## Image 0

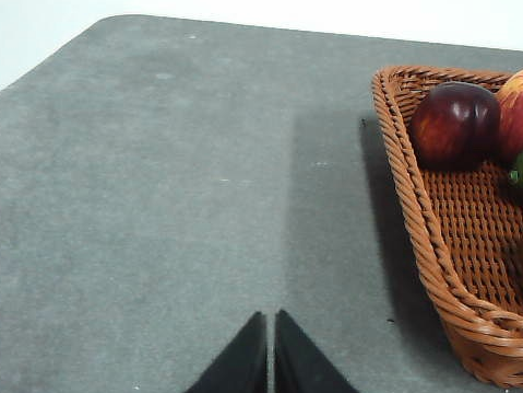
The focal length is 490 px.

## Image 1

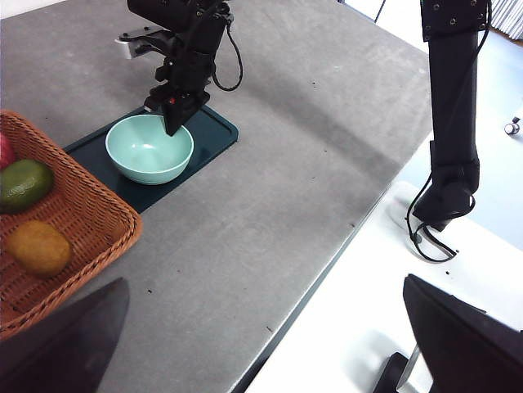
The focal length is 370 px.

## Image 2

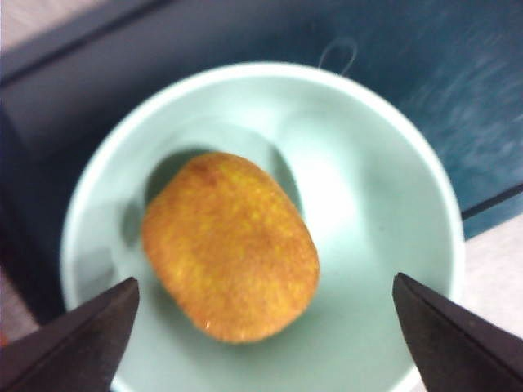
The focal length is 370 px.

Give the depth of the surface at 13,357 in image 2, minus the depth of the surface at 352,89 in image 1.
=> -74.5 cm
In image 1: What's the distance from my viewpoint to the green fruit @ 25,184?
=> 46.6 cm
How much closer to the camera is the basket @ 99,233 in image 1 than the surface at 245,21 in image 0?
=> 20.3 cm
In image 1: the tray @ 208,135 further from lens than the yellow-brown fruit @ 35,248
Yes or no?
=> yes
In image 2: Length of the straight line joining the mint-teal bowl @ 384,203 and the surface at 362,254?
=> 3.0 cm
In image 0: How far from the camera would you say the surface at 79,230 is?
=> 31.3 cm
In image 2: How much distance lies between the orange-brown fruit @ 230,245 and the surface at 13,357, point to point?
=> 6.6 cm
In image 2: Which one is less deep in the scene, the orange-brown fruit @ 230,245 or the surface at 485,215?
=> the orange-brown fruit @ 230,245
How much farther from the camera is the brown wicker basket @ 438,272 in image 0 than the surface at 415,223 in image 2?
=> 6.0 cm
